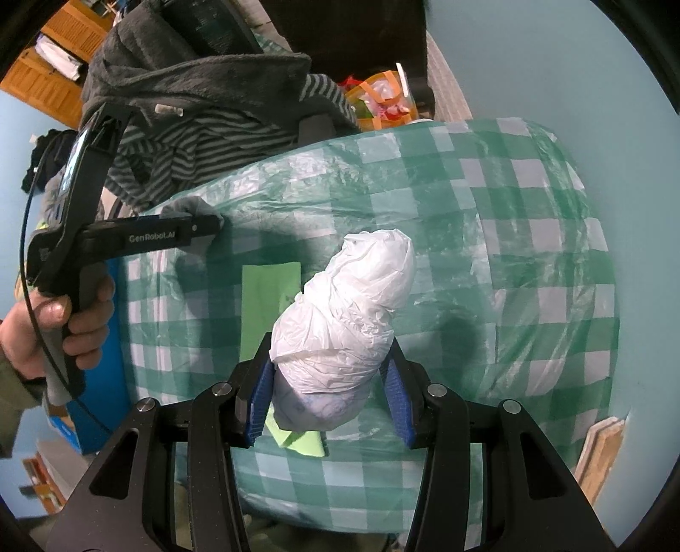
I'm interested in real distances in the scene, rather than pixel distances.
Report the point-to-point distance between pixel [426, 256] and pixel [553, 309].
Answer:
around 122 millimeters
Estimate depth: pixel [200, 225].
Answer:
around 206 millimeters
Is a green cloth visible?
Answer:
yep
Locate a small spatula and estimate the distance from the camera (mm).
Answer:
I don't see a small spatula.
